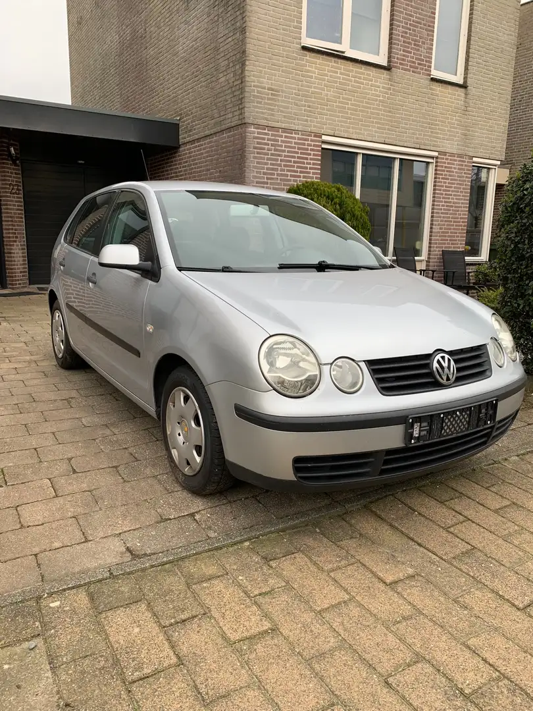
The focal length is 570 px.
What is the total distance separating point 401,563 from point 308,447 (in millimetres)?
674

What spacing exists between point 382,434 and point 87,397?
2.98 meters

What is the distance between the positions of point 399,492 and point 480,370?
81 cm

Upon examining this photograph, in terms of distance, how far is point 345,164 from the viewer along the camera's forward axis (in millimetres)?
10094

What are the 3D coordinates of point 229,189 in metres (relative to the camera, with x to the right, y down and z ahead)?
(-0.25, -1.15, 3.94)

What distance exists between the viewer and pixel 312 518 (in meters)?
2.82

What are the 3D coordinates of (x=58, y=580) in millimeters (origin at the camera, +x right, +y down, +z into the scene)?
(-848, 915, 2314)

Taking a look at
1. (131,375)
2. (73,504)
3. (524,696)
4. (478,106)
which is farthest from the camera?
(478,106)

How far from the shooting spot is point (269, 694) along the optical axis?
1.78 metres

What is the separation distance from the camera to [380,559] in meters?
2.50

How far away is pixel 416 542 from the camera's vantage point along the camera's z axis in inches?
104

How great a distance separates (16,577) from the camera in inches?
91.7

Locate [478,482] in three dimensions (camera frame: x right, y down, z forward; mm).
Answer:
(1219, 731, 3264)

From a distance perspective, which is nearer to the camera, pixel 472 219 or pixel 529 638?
pixel 529 638

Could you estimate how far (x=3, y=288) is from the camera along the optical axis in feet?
38.0

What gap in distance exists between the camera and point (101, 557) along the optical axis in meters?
2.47

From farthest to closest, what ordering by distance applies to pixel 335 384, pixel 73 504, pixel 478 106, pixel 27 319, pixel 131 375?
pixel 478 106, pixel 27 319, pixel 131 375, pixel 73 504, pixel 335 384

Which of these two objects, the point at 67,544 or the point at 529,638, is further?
the point at 67,544

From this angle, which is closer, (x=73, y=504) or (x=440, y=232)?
(x=73, y=504)

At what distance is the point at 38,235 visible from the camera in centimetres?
1221

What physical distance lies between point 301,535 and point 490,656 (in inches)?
37.9

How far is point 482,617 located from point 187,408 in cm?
160

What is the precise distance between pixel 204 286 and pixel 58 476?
1.42 meters
